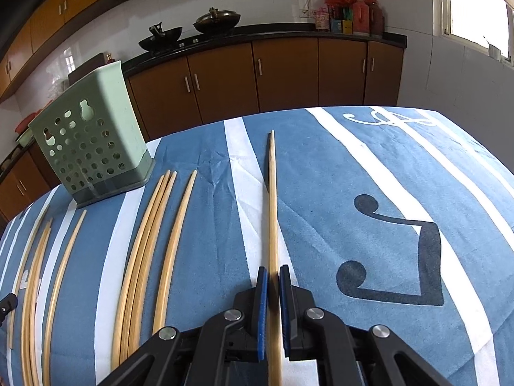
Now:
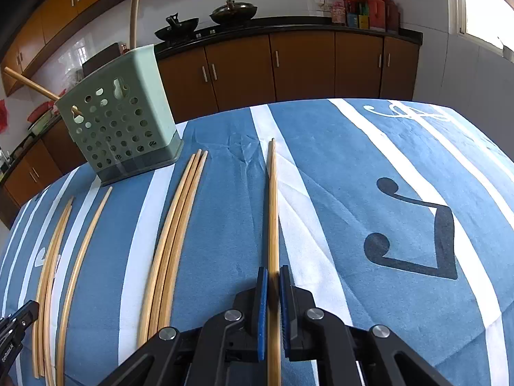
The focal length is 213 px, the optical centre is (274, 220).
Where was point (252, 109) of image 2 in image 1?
[226, 123]
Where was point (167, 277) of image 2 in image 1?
[133, 312]
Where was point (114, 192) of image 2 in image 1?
[88, 215]
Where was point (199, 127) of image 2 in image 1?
[171, 144]
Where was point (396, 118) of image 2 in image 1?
[378, 125]
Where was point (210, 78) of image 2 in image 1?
[193, 88]
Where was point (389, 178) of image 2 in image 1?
[369, 195]
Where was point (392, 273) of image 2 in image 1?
[369, 305]
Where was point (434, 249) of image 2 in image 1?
[417, 274]
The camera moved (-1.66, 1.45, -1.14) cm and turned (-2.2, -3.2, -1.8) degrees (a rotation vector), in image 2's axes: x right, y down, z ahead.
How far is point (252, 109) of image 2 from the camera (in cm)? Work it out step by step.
Same point in image 1: (226, 123)
Lens distortion: too large to triangulate
Estimated depth ≈ 29.5 cm
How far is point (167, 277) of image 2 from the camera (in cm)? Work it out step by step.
Same point in image 1: (133, 312)
Lens distortion: too large to triangulate
Estimated depth ≈ 13.1 cm
